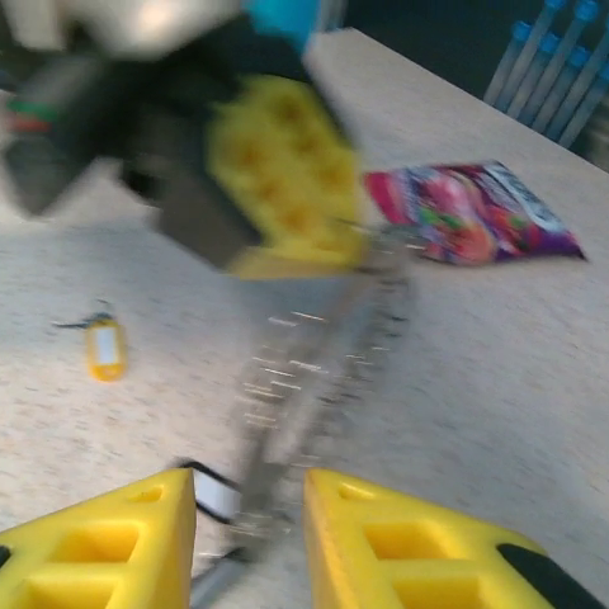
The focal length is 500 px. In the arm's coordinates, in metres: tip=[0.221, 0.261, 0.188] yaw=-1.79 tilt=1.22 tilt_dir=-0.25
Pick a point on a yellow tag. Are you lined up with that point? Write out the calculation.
Yellow tag: pixel (103, 335)
Spot straight below the gripper: below the image
Error right in the image ≈ -0.082 m
Error up in the image ≈ 0.179 m
Image right, in the arm's axes = (cos(yaw), sin(yaw)) = (cos(-1.79), sin(-1.79)) = (-0.217, -0.976)
Image up, in the arm's axes = (-sin(yaw), cos(yaw)) = (0.976, -0.217)
Move = error right × image right + error up × image up = -0.082 × (-0.217, -0.976) + 0.179 × (0.976, -0.217) = (0.192, 0.041) m
Target = tip + move = (0.221, 0.261) + (0.192, 0.041) = (0.413, 0.302) m
Distance to move = √(0.192² + 0.041²) = 0.196 m
Lined up (within 0.02 m)? 0.196 ≥ 0.02, so no
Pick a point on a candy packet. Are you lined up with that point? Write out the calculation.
Candy packet: pixel (475, 215)
Spot straight below the gripper: below the image
Error right in the image ≈ 0.206 m
Error up in the image ≈ 0.304 m
Image right, in the arm's axes = (cos(yaw), sin(yaw)) = (cos(-1.79), sin(-1.79)) = (-0.217, -0.976)
Image up, in the arm's axes = (-sin(yaw), cos(yaw)) = (0.976, -0.217)
Move = error right × image right + error up × image up = 0.206 × (-0.217, -0.976) + 0.304 × (0.976, -0.217) = (0.252, -0.267) m
Target = tip + move = (0.221, 0.261) + (0.252, -0.267) = (0.473, -0.006) m
Distance to move = √(0.252² + (-0.267)²) = 0.367 m
Lined up (within 0.02 m)? 0.367 ≥ 0.02, so no
